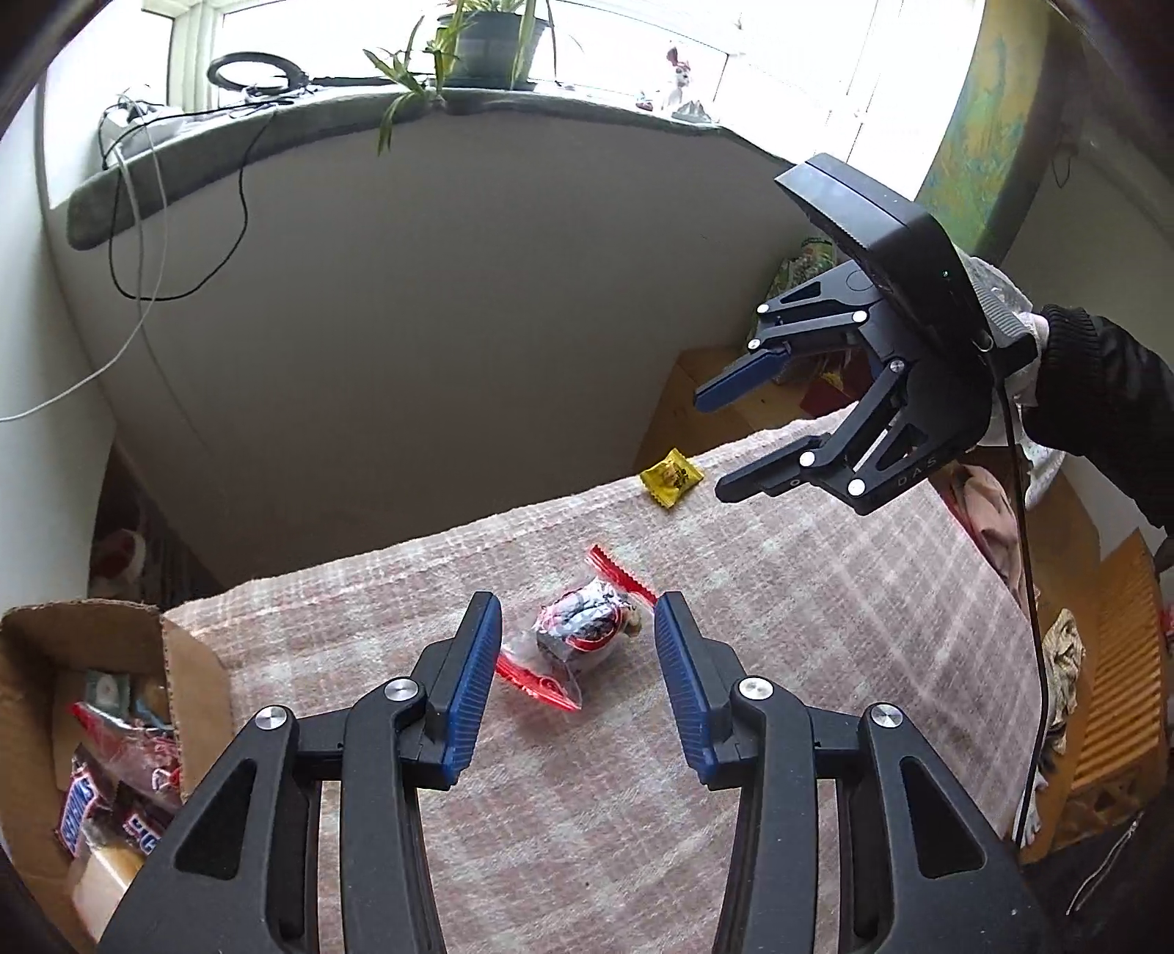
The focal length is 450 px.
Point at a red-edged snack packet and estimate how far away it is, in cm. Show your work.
Pixel: (572, 634)
Edge pixels: (543, 605), (605, 658)
Size in pixels = √((605 − 543)² + (658 − 605)²) = 82 px
Actual size ≈ 3.6 cm
Distance from the camera = focal length × actual size / size in pixels = 450 × 3.6 / 82 = 19.8 cm
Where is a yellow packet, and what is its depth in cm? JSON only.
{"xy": [674, 475], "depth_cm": 28.0}
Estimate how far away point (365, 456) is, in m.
0.639
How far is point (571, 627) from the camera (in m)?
0.189
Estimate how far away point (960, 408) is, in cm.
11.6
